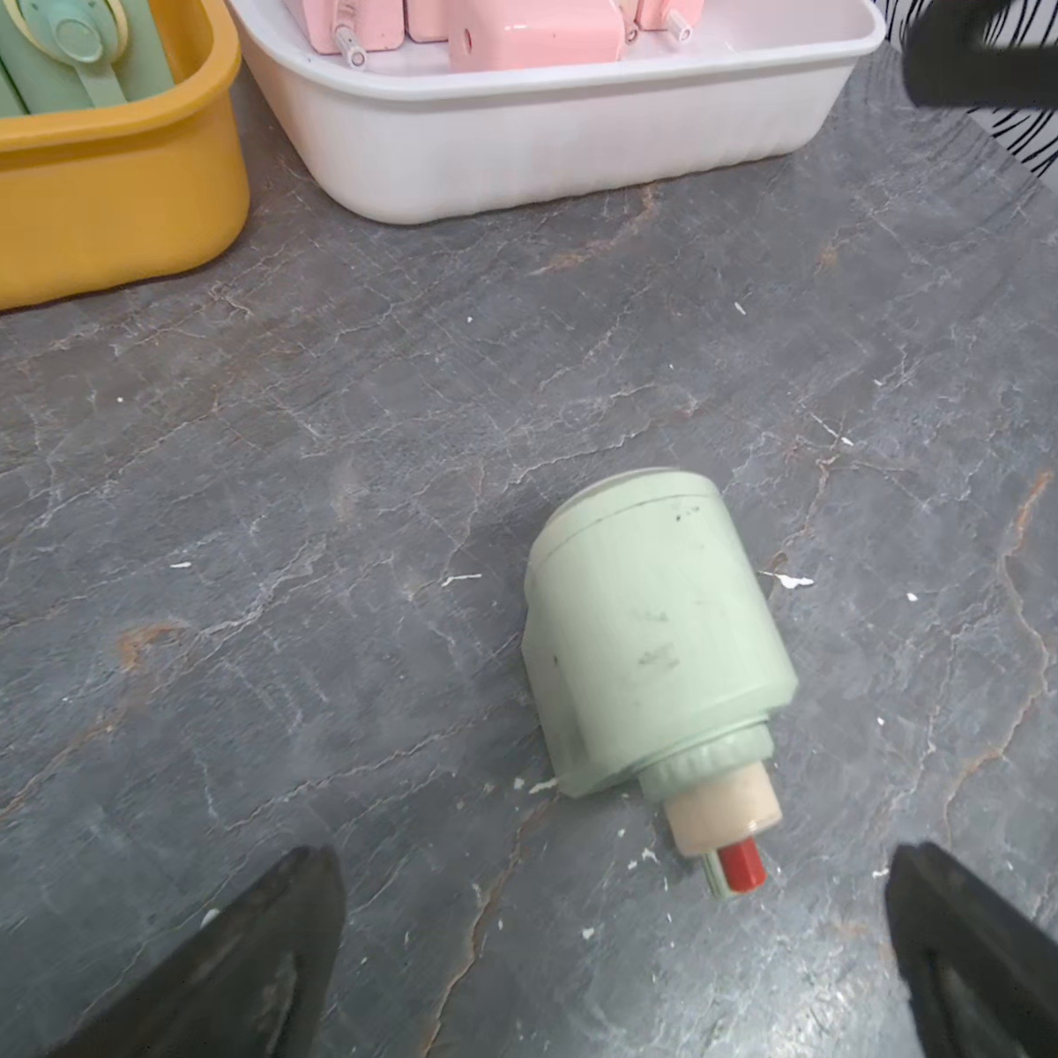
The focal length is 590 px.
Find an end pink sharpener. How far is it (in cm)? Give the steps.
Location: (507, 34)
Edge pixels: (450, 36), (626, 36)
Size in pixels = 626 - 450 = 176 px
Actual size ~ 8.0 cm
Distance from the camera = focal length * actual size / size in pixels = 590 * 8.0 / 176 = 26.8 cm
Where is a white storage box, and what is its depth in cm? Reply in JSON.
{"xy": [419, 141], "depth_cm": 24.5}
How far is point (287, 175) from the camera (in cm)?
29.0
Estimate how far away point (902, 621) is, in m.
0.251
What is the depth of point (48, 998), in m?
0.146
